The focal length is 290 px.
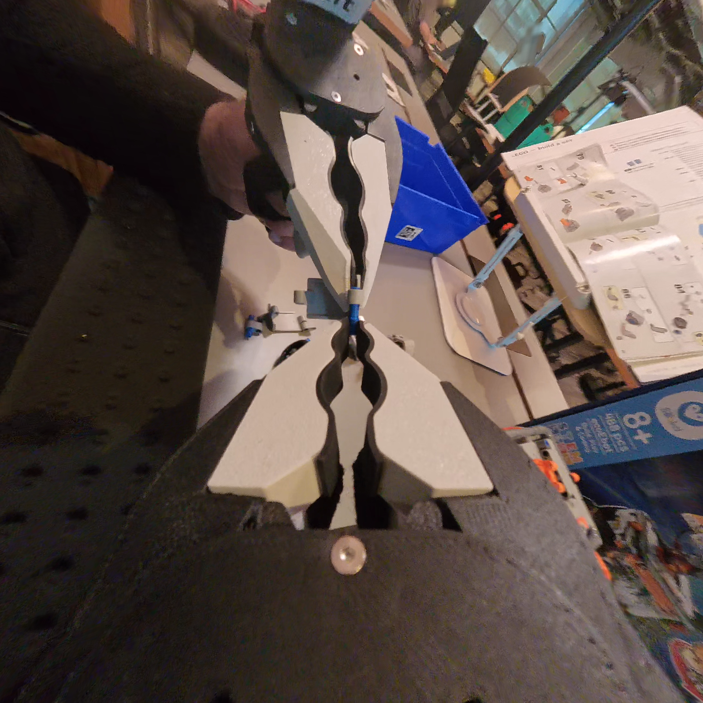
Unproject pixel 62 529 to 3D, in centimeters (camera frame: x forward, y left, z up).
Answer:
(14.9, 14.6, -9.0)

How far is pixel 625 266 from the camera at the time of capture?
35.7 cm

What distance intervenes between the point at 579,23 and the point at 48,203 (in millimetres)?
8221

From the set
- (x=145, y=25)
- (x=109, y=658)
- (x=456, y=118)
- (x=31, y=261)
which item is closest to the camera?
(x=109, y=658)

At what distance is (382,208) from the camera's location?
0.17 m

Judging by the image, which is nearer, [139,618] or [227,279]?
[139,618]

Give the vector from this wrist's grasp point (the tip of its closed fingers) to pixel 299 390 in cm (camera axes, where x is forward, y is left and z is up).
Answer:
(-6.2, 1.6, -2.7)

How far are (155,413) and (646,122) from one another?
0.78 metres

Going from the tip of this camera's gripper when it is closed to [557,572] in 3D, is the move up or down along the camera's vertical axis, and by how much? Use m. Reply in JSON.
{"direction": "down", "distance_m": 0.053}

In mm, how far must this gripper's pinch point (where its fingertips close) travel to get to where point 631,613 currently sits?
401

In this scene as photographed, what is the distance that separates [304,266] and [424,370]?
0.983 ft

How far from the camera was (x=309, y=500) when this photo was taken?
0.244 feet

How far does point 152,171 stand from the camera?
0.26m

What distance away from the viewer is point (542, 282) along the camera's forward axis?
1845mm

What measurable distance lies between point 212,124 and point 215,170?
0.03m

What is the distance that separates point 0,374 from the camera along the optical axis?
0.568ft

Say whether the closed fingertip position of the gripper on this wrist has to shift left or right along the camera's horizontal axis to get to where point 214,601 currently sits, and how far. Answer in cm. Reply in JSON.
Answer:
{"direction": "left", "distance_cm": 2.1}

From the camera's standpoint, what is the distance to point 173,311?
0.23 meters

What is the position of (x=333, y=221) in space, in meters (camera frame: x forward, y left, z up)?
(0.148, 0.009, 0.065)

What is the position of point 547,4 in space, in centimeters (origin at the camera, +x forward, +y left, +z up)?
(488.2, -324.0, 574.9)

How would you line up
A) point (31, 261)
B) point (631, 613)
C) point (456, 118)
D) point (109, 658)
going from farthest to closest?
point (456, 118)
point (631, 613)
point (31, 261)
point (109, 658)

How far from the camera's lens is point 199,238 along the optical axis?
0.899 feet

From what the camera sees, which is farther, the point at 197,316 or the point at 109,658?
the point at 197,316

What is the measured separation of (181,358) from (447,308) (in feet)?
1.38

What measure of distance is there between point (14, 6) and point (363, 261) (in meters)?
0.29

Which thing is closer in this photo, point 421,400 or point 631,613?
point 421,400

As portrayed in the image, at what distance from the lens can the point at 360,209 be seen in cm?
15.8
